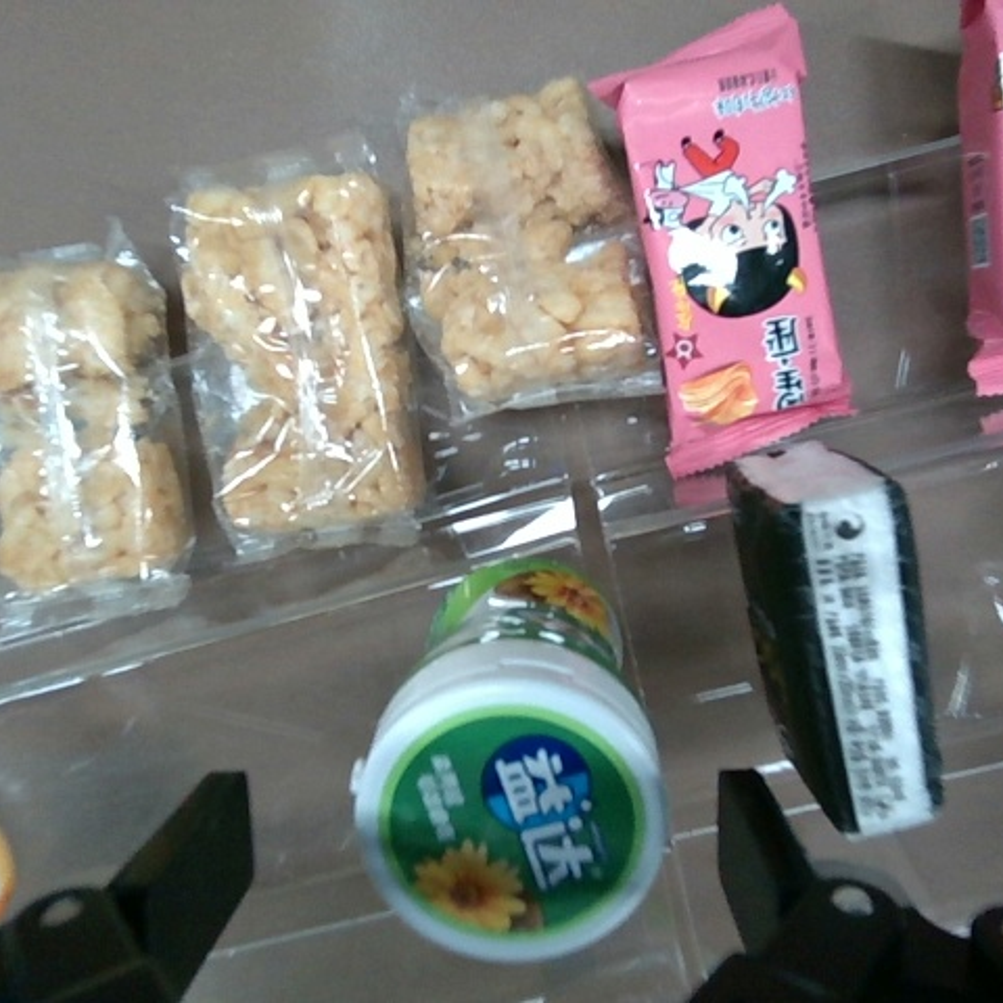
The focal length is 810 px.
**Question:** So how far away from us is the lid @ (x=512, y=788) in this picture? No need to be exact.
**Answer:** Approx. 14 cm

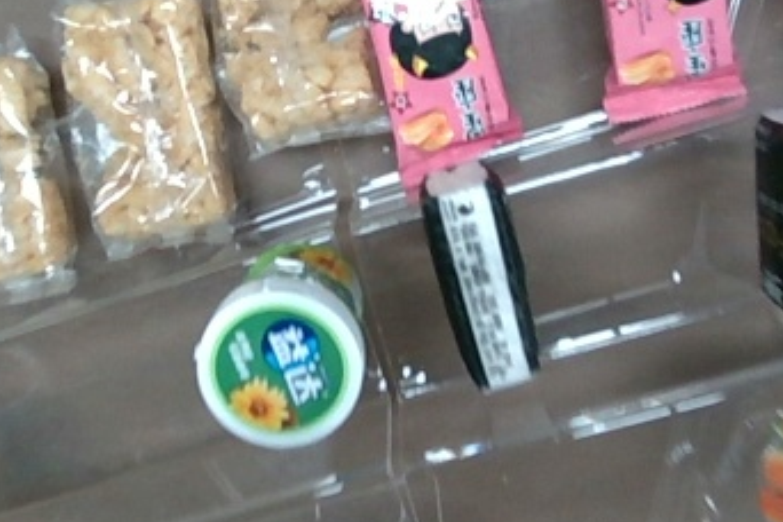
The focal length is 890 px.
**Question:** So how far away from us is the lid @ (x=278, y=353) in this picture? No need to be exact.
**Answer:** Approx. 29 cm

